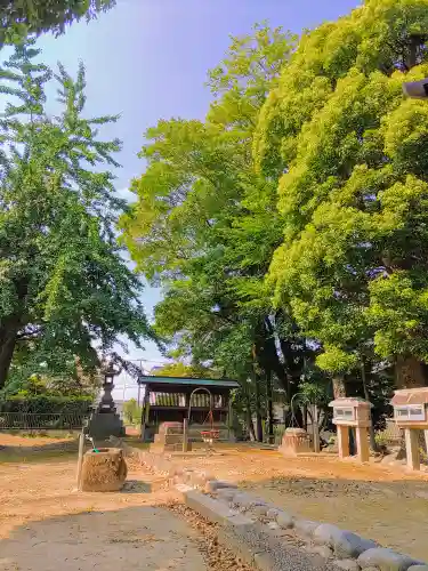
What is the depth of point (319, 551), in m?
3.66
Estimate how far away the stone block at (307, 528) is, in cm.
419.1
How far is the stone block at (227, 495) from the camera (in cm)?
593.4
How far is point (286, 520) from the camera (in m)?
4.49
